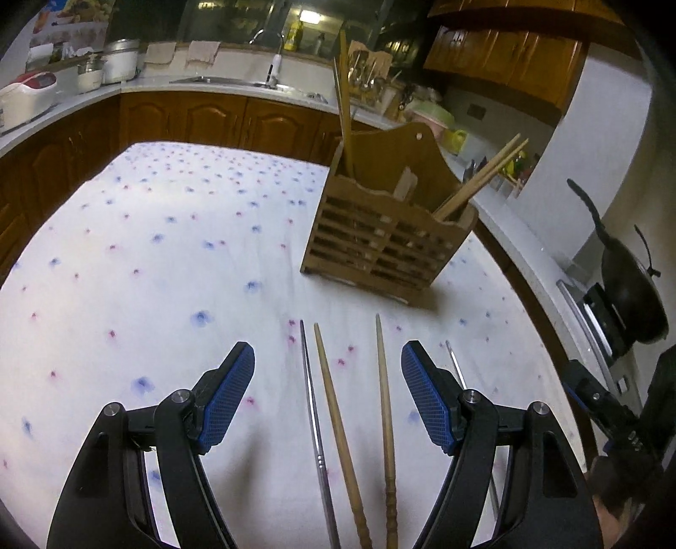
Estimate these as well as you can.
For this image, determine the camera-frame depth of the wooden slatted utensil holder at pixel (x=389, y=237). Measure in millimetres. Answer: ~237 millimetres.
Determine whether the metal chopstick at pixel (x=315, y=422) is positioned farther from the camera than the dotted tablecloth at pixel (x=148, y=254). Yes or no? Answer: No.
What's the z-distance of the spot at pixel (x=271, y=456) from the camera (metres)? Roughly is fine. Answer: ~0.14 metres.
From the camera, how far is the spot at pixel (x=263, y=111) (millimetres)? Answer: ~970 millimetres.
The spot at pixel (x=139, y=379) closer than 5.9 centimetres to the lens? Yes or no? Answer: No.
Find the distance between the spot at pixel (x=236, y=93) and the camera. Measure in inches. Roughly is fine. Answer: ~35 inches.
